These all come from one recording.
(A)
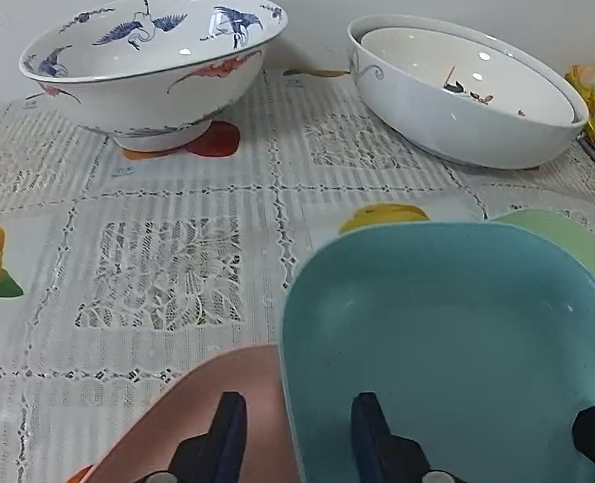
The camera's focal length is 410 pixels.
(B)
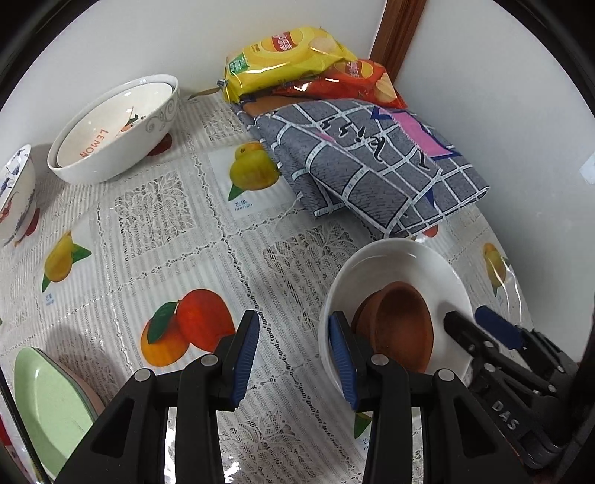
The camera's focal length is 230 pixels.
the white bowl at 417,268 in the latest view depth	15.5 cm.
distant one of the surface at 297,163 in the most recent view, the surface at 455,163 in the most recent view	The surface at 455,163 in the most recent view.
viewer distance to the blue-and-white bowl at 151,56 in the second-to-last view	30.9 cm.
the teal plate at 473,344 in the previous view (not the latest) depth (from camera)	14.4 cm.
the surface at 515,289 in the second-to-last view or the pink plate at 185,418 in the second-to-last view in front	The pink plate at 185,418 in the second-to-last view.
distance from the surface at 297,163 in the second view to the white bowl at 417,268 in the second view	13.8 cm.
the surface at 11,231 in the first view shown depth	21.1 cm.
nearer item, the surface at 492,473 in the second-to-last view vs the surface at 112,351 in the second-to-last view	The surface at 492,473 in the second-to-last view.
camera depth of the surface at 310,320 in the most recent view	17.6 cm.
